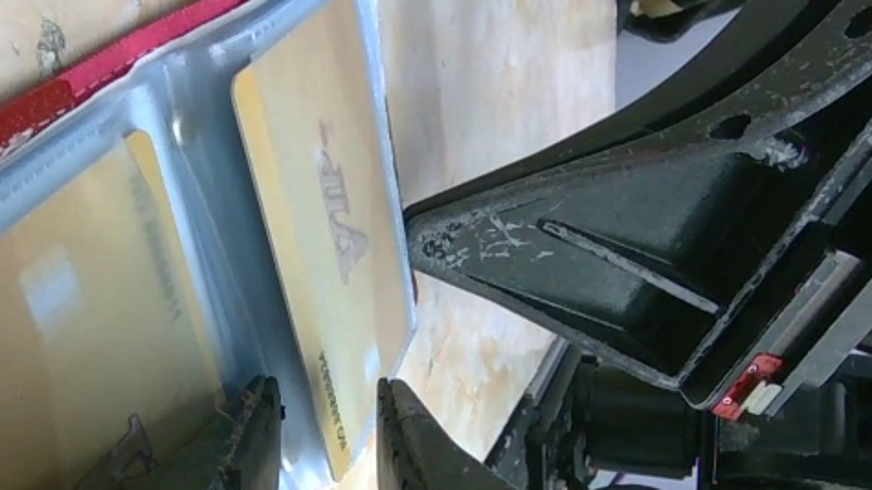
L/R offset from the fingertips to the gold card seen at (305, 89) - 0.3 centimeters left
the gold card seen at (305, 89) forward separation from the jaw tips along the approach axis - 3.8 centimeters
